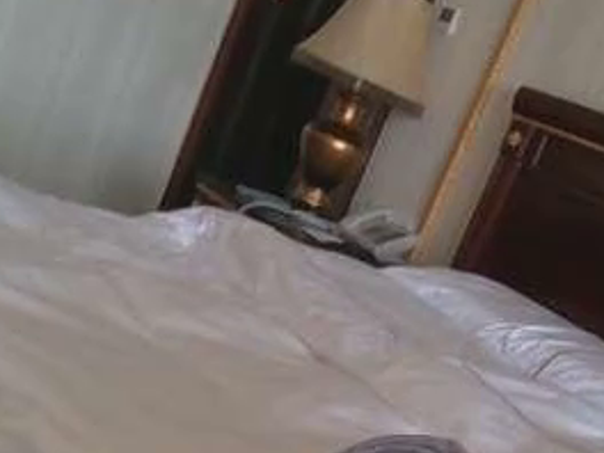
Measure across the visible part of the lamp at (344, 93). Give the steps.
Real size ≈ 57.5 cm
Endpoints: (299, 142), (429, 3)
Apparent size = √((429 − 299)² + (142 − 3)²) = 190 px
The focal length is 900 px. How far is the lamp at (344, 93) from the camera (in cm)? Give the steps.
Depth = focal length × real size ÷ apparent size = 900 × 57.5 ÷ 190 = 272.4 cm
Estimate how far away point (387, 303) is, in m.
1.700
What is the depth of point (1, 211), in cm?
139.4
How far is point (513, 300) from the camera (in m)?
2.251
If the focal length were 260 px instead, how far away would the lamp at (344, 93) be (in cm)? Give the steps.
Depth = focal length × real size ÷ apparent size = 260 × 57.5 ÷ 190 = 78.7 cm
